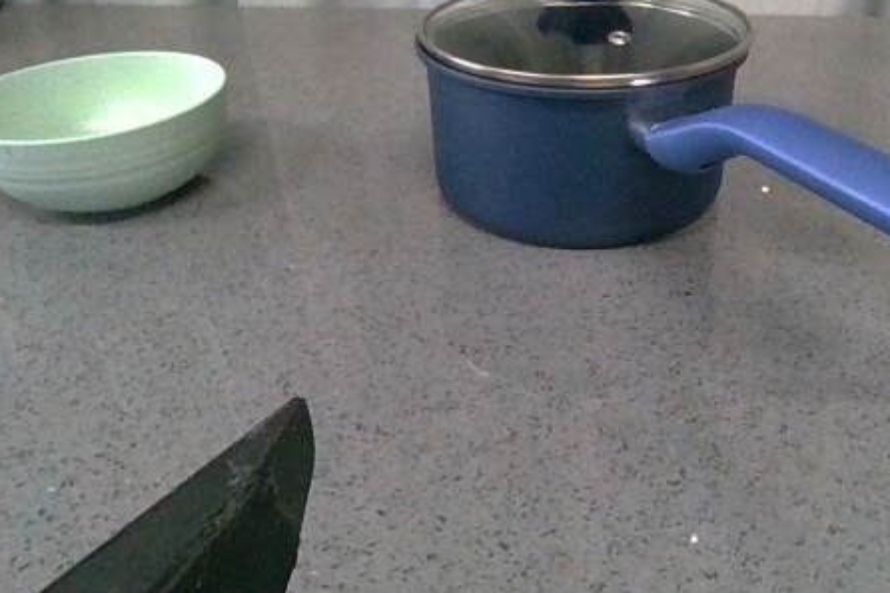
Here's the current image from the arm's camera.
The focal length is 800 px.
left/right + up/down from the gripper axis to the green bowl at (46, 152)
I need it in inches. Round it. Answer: Shift 10 inches left and 3 inches down.
